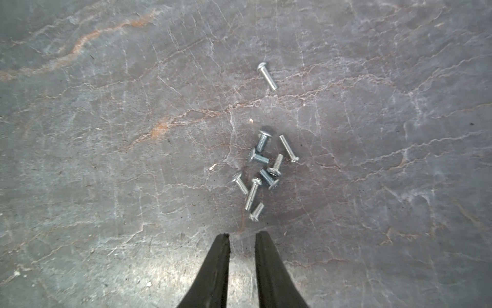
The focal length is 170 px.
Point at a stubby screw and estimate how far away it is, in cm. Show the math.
Location: (294, 158)
Edges: (279, 137), (296, 161)
Size in pixels = √((296 - 279)² + (161 - 137)²) = 29 px
Actual size ≈ 2.2 cm
Distance = focal length · actual size / size in pixels = 170 · 2.2 / 29 = 12.9 cm
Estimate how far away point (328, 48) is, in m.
0.15
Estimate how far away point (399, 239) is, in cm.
12.6
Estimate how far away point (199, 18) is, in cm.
15.9
